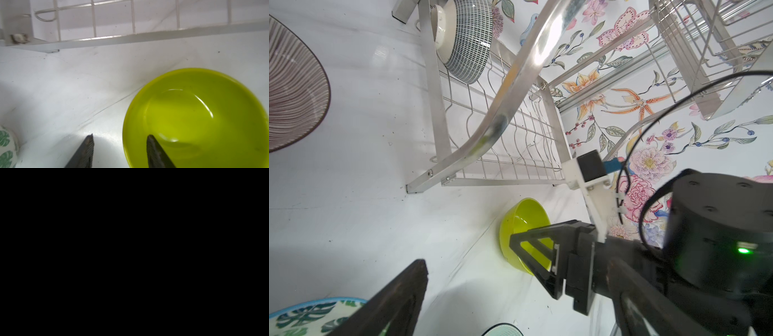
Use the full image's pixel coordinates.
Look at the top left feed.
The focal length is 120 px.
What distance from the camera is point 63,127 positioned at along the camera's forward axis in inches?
6.59

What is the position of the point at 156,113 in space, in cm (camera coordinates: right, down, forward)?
(2.5, 3.3, 15.2)

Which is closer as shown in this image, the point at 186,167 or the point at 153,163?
the point at 153,163

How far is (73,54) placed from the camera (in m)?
0.152

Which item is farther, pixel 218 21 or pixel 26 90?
pixel 26 90

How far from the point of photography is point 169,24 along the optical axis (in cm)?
14.2

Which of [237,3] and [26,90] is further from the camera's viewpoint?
[26,90]

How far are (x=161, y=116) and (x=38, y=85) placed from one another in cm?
17.7

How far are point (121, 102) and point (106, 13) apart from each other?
11.0cm

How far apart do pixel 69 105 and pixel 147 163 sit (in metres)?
0.120

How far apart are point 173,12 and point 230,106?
108mm

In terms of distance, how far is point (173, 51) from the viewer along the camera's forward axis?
148 mm

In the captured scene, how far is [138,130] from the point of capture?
141 mm

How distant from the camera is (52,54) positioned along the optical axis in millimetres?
152

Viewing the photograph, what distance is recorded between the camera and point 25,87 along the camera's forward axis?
16.1 cm

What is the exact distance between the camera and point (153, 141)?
88 millimetres

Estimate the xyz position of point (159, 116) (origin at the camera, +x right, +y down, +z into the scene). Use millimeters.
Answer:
(29, 36, 153)
